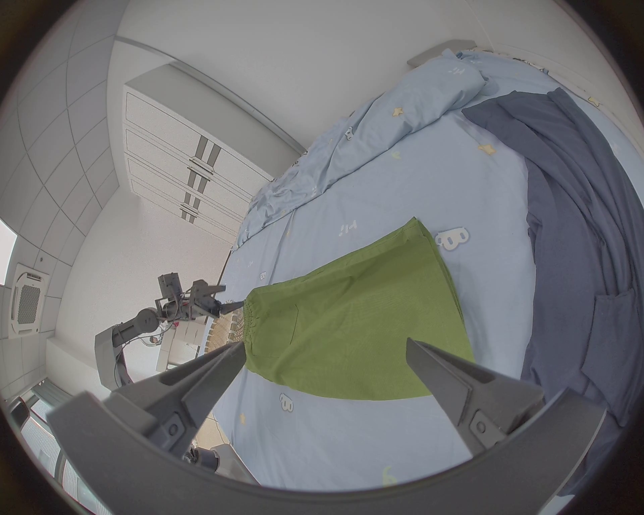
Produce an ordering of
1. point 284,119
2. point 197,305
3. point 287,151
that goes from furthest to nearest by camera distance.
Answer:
point 287,151 > point 284,119 > point 197,305

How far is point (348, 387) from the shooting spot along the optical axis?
0.204 meters

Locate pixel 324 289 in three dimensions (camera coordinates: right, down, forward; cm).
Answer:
(0.6, 5.9, 32.6)

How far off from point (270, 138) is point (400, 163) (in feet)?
4.682

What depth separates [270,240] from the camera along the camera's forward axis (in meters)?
0.751

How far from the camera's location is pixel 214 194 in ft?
4.904

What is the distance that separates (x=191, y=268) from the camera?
2606 mm

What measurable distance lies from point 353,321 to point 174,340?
12.033ft

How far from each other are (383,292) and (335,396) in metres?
0.171

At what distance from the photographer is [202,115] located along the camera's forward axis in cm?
88.5

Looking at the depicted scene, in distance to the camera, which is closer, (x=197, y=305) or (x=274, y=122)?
(x=197, y=305)

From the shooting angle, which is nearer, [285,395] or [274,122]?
[285,395]

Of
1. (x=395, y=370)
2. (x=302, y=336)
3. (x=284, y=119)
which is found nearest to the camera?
(x=395, y=370)

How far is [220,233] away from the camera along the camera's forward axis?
85.27 inches

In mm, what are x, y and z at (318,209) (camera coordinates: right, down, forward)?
(-8, -159, 551)

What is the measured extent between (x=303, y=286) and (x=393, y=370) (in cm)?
21.3

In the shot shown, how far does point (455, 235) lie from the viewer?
0.214 m

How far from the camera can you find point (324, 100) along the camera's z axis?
1066mm

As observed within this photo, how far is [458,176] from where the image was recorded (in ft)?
0.782

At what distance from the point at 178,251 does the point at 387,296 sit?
10.668 feet

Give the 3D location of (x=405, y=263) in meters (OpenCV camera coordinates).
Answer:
(0.124, 0.007, 0.240)

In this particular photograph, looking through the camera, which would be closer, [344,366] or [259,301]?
[344,366]

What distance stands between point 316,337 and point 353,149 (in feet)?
1.695
